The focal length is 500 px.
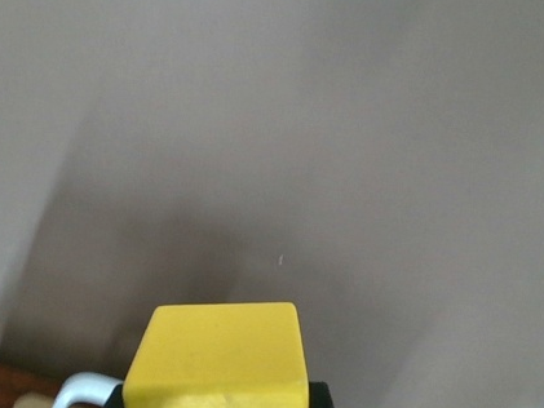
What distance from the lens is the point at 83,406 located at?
0.295m

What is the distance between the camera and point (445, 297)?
1.476 ft

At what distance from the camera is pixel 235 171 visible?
395 mm

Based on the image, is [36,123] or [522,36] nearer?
[36,123]

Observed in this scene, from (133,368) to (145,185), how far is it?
267mm

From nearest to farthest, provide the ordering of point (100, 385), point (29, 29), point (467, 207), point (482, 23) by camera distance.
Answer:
point (100, 385), point (29, 29), point (482, 23), point (467, 207)

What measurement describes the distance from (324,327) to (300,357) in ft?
1.018

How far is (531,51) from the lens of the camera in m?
0.396

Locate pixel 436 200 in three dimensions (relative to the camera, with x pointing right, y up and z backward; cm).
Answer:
(13.7, 0.2, -42.2)

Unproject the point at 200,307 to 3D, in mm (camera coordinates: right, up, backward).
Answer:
(-25, -36, -172)

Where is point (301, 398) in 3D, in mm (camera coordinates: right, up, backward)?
(8, -51, -128)

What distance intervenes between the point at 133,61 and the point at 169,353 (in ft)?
0.899

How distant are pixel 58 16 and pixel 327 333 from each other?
13.11 inches

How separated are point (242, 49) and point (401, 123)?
0.136 meters

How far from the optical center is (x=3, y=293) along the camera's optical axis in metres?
0.395

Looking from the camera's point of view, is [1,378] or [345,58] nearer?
[1,378]

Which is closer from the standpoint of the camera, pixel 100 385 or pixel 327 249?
pixel 100 385

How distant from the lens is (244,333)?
15.4 cm

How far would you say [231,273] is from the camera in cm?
41.9

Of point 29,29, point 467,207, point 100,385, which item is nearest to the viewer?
point 100,385

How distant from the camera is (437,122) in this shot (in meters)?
0.403

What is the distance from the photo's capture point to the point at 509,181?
1.395ft
